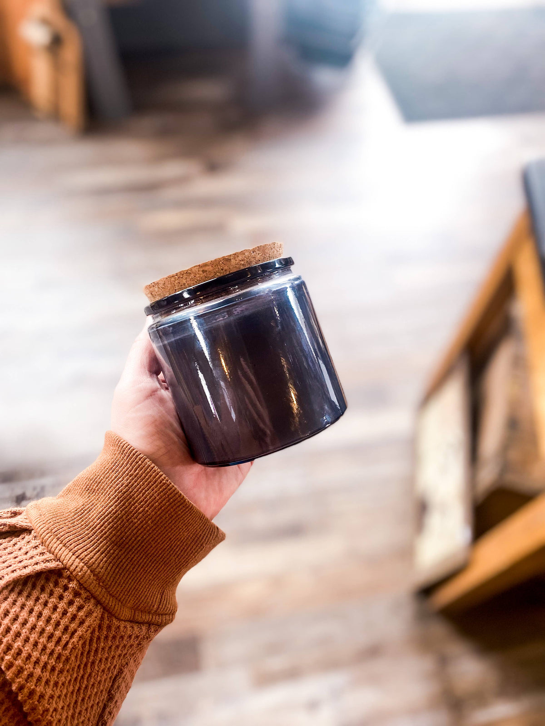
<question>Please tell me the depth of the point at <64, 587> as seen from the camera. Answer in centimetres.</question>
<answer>32.5</answer>
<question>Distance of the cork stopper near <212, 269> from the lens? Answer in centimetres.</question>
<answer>33.5</answer>
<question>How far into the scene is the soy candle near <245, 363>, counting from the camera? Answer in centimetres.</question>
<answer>33.5</answer>
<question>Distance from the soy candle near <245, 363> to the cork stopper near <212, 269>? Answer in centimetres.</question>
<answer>4.8</answer>
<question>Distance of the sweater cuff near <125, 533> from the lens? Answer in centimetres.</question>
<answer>34.1</answer>
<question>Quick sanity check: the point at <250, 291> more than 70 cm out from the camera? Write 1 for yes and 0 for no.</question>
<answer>0</answer>
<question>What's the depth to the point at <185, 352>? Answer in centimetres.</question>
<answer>34.0</answer>
